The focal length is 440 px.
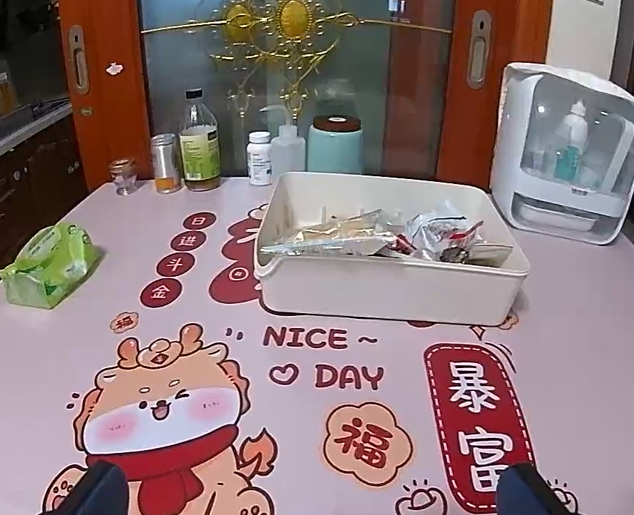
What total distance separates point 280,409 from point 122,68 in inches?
29.70

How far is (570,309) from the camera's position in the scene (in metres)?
0.542

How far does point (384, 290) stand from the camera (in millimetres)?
480

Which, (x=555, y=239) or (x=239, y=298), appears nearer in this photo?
(x=239, y=298)

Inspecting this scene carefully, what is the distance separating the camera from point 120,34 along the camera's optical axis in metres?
0.743

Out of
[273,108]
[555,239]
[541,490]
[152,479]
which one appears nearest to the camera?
[541,490]

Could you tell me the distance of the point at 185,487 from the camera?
0.314 metres

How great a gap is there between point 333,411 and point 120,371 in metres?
0.231

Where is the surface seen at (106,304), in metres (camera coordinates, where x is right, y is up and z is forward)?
(-0.273, -0.053, 0.524)

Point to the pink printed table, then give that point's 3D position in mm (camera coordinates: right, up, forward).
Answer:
(632, 372), at (403, -124, 439)

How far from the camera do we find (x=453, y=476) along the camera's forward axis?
13.00 inches

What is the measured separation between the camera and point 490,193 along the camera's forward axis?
2.879 feet

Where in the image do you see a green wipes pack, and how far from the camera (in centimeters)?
(50, 265), 54.0 centimeters

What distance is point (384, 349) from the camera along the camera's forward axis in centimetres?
46.5

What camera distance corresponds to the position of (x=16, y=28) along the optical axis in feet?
5.704

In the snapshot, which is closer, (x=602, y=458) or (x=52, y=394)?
(x=602, y=458)

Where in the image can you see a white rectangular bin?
(393, 294)

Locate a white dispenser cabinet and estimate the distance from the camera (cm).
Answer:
(568, 158), 67.2 cm

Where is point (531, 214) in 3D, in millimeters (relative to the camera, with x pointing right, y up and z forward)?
(378, 90, 713)

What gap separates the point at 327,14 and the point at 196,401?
711mm

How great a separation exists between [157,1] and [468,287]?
2.528ft
